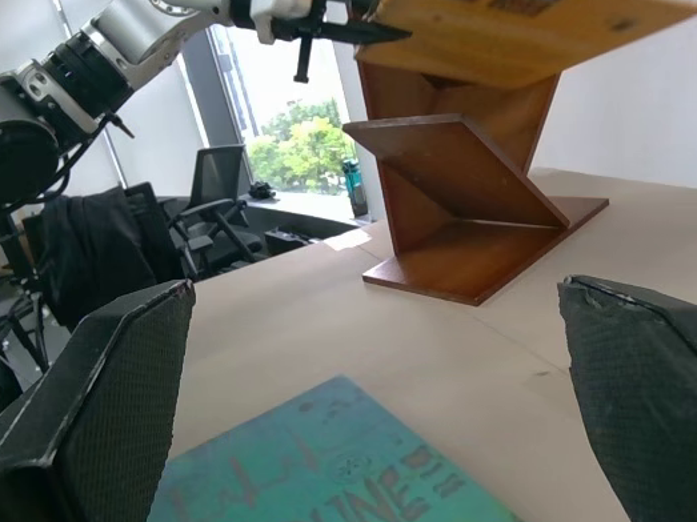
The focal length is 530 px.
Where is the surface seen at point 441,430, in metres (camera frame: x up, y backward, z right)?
(-0.116, -0.367, 0.063)

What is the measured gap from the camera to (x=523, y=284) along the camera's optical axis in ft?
1.725

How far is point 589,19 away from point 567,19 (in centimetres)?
1.4

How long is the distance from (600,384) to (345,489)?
23.5cm

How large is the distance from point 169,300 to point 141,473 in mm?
27

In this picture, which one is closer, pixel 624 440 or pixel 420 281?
pixel 624 440

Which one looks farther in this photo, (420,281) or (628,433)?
(420,281)

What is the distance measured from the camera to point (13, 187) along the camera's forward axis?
37.4 centimetres

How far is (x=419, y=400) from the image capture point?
399 millimetres

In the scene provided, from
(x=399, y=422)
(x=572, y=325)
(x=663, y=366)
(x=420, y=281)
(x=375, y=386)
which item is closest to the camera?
(x=663, y=366)

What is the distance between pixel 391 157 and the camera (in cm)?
60.8

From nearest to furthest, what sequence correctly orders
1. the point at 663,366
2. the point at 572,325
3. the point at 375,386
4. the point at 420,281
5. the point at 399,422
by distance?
the point at 663,366 → the point at 572,325 → the point at 399,422 → the point at 375,386 → the point at 420,281

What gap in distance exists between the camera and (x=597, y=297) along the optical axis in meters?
0.089

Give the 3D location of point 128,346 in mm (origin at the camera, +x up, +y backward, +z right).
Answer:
(-12, -71, -30)

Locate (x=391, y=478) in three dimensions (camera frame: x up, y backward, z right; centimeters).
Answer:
(-11.9, -29.2, 2.3)

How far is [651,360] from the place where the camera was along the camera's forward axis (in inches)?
2.90

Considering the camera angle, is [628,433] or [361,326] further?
[361,326]

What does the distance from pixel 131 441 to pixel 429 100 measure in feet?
2.085

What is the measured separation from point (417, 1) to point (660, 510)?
342 millimetres

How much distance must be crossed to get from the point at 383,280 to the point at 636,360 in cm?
51.8

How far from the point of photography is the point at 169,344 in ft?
0.283

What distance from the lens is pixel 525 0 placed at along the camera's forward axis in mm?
332

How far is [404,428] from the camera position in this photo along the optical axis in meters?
0.326
